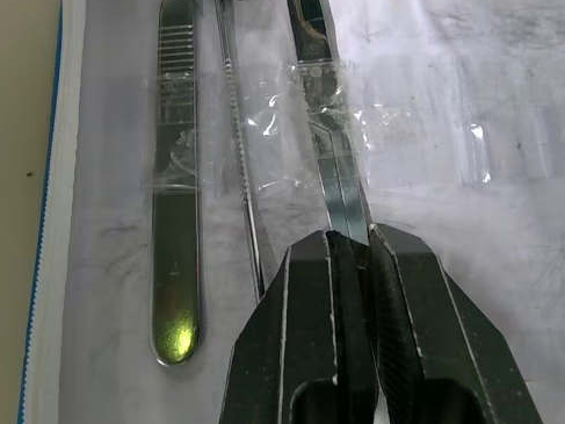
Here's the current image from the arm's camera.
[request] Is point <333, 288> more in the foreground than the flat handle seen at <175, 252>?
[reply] Yes.
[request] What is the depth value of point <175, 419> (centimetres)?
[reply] About 9.5 centimetres.
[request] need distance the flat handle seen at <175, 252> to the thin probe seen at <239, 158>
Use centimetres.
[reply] About 2.6 centimetres.
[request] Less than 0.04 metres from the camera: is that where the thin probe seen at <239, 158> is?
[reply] No.
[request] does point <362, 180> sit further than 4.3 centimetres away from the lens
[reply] Yes.
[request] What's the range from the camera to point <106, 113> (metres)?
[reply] About 0.108 metres.
